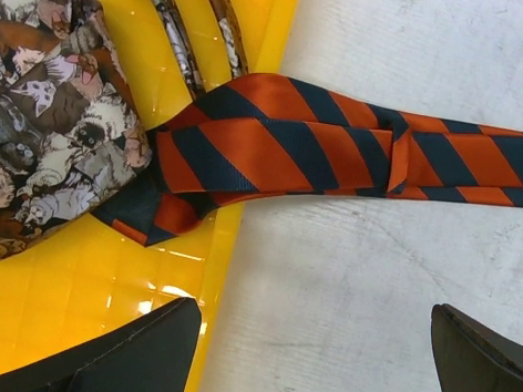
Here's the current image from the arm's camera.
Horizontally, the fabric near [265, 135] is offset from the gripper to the left.
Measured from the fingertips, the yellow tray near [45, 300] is 21.6cm away.
